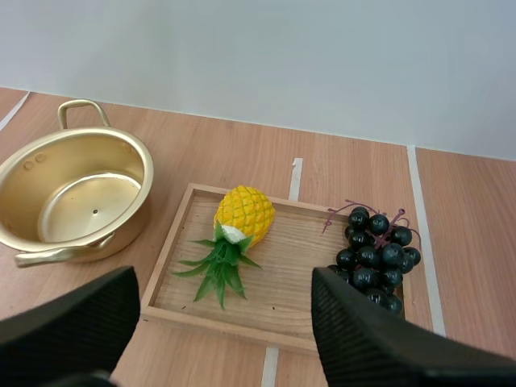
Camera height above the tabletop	332 mm
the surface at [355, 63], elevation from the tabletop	119 mm
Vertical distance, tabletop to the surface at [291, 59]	114 mm
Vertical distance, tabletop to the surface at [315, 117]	27 mm
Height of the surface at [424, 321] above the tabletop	0 mm
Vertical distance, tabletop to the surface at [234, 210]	65 mm
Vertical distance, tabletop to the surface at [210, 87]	54 mm
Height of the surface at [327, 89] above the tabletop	77 mm
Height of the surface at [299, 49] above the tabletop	128 mm
